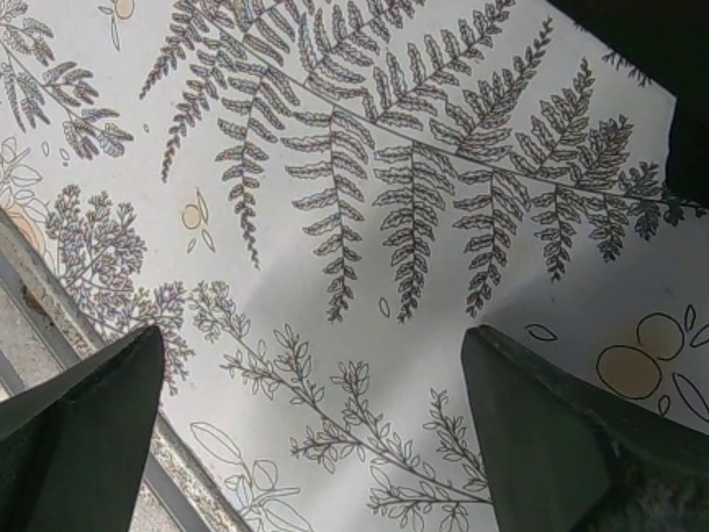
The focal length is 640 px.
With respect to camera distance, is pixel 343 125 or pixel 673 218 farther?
pixel 343 125

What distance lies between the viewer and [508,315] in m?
0.149

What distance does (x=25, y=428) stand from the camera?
8.4 centimetres

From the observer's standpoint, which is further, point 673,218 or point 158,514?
point 158,514

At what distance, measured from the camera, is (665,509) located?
0.216 feet

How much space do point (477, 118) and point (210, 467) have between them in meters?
0.126

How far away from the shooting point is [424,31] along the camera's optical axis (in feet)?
0.512

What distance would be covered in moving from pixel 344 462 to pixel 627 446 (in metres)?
0.102

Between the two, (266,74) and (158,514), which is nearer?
(266,74)

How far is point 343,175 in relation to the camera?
6.59 inches

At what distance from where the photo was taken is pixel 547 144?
0.474 feet

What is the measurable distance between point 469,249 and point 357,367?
42mm

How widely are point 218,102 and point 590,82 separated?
101 mm

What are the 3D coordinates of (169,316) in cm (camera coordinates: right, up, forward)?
(-5.7, -1.6, 19.6)

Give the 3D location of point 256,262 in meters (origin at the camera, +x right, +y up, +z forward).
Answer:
(-0.028, 0.001, 0.180)

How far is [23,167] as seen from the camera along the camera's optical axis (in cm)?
22.5

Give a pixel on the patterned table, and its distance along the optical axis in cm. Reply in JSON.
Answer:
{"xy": [313, 352], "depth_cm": 17.3}

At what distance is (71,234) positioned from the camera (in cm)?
21.4
